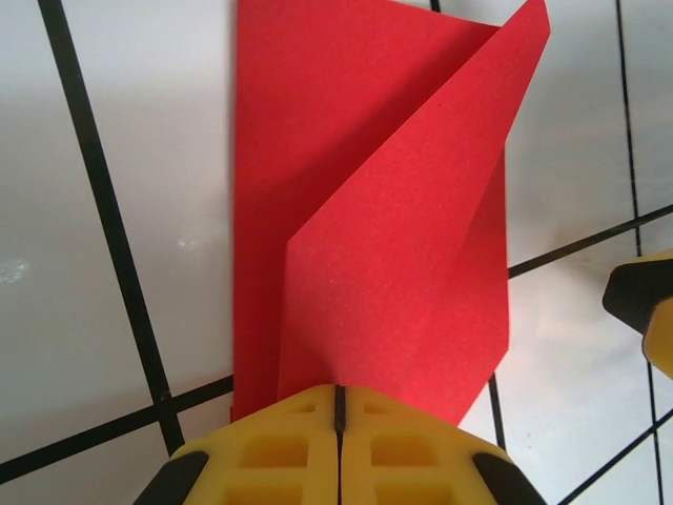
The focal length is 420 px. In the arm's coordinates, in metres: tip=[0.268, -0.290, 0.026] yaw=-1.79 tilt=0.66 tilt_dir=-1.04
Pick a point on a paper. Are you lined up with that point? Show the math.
Paper: at (376, 105)
Where the gripper would land, going straight down: (305, 382)
Gap right in the image: about 0.017 m
Gap up in the image: about 0.074 m
Image right, in the arm's axes = (cos(yaw), sin(yaw)) = (cos(-1.79), sin(-1.79)) = (-0.217, -0.976)
Image up, in the arm's axes = (-sin(yaw), cos(yaw)) = (0.976, -0.217)
Move = gap right * image right + gap up * image up = 0.017 * (-0.217, -0.976) + 0.074 * (0.976, -0.217) = (0.069, -0.033) m
New position = tip + move = (0.268, -0.290) + (0.069, -0.033) = (0.337, -0.323) m
Length of the move = sqrt(0.069^2 + (-0.033)^2) = 0.076 m
Lined up (within 0.02 m)? 0.076 >= 0.02, so no
